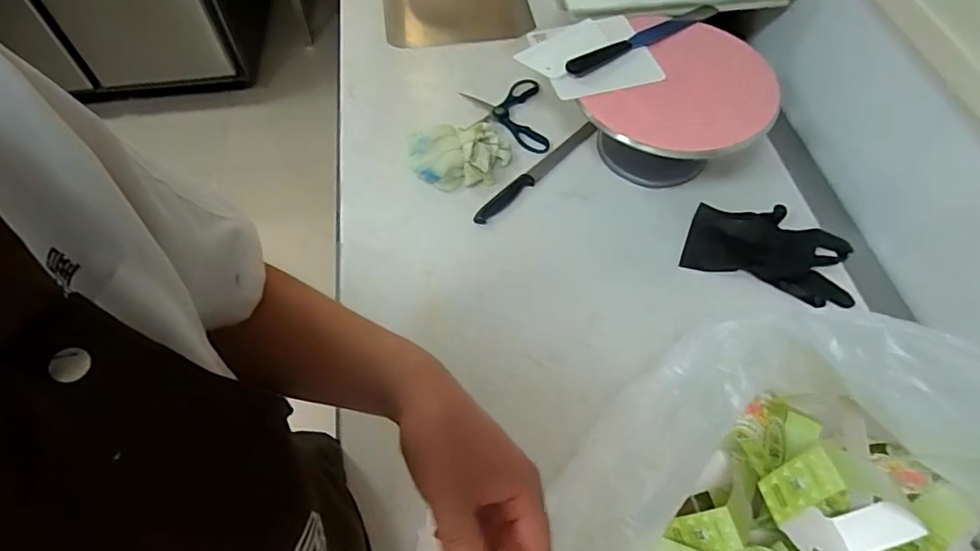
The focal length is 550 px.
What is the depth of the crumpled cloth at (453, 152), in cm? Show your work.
Edge pixels: (409, 164), (511, 147)
True size ≈ 16.6 cm
Size in pixels = √((511 - 409)² + (164 - 147)²) = 103 px
Depth = focal length × true size / size in pixels = 550 × 16.6 / 103 = 88.6 cm
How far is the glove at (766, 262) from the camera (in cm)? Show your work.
Edge pixels: (682, 250), (855, 302)
True size ≈ 26.4 cm
Size in pixels = √((855 - 682)² + (302 - 250)²) = 181 px
Depth = focal length × true size / size in pixels = 550 × 26.4 / 181 = 80.2 cm
